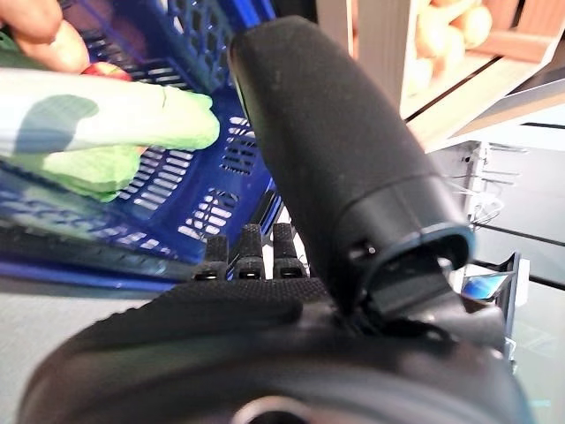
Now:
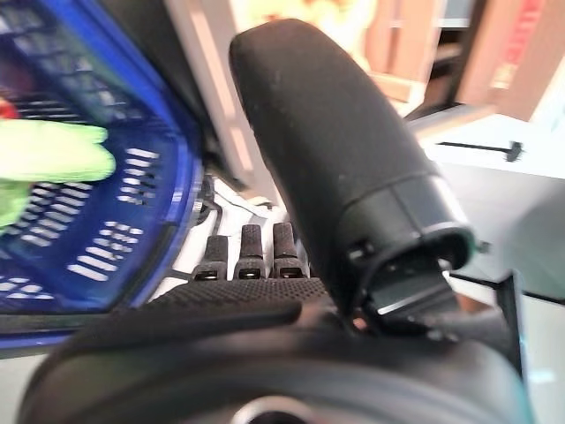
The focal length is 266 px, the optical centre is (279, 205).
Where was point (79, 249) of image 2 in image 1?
[184, 213]
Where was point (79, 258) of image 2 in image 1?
[184, 220]
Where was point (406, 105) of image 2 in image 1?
[539, 66]
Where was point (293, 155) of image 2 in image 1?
on the gripper
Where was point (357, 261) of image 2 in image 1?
on the gripper
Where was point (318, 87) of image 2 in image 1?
moved
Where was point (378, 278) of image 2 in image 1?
on the gripper
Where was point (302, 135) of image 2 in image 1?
on the gripper
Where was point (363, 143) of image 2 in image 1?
on the gripper
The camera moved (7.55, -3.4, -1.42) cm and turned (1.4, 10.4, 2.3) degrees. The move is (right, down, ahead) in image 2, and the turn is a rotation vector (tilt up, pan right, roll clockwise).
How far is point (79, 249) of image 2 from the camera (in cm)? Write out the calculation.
Same point in image 1: (184, 213)
Lens distortion: small
Without the rotation = (184, 213) rotated by (-1.4, -10.4, -2.3) degrees = (126, 226)
Parallax in x = 126 - 79 = 47 px
Pixels from centre = 126 - 279 = -153 px
Depth = (focal length · move right - pixels from centre · move ahead) / parallax = (266 · 7.55 - (-153) · (-1.42)) / 47 = (2008.3 - 217.26) / 47 = 1791.04 / 47 = 38.1 cm
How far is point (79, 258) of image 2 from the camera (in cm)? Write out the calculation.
Same point in image 1: (184, 220)
Lens distortion: small
Without the rotation = (184, 220) rotated by (-1.4, -10.4, -2.3) degrees = (126, 233)
Parallax in x = 126 - 79 = 47 px
Pixels from centre = 126 - 279 = -153 px
Depth = (focal length · move right - pixels from centre · move ahead) / parallax = (266 · 7.55 - (-153) · (-1.42)) / 47 = (2008.3 - 217.26) / 47 = 1791.04 / 47 = 38.1 cm
